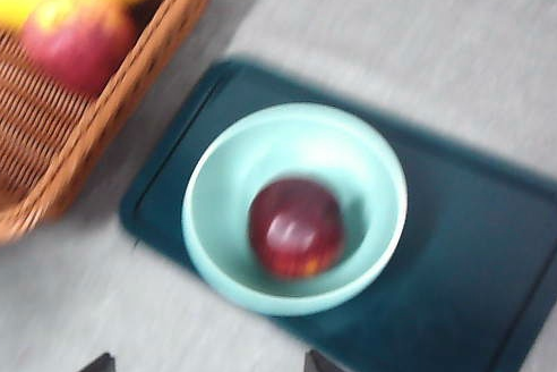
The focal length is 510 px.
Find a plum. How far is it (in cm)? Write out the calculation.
Position in the image: (293, 228)
Endpoints: (296, 177), (296, 278)
Size in pixels = 278 - 177 = 101 px
Actual size ≈ 5.8 cm
Distance = focal length * actual size / size in pixels = 510 * 5.8 / 101 = 29.3 cm
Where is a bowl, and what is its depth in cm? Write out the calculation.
Position in the image: (222, 202)
Endpoints: (246, 307), (343, 111)
Size in pixels = sqrt((343 - 246)^2 + (307 - 111)^2) = 219 px
Actual size ≈ 12.5 cm
Distance = focal length * actual size / size in pixels = 510 * 12.5 / 219 = 29.1 cm
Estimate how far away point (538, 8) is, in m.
0.347
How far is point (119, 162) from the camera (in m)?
0.385
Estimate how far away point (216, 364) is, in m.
0.326
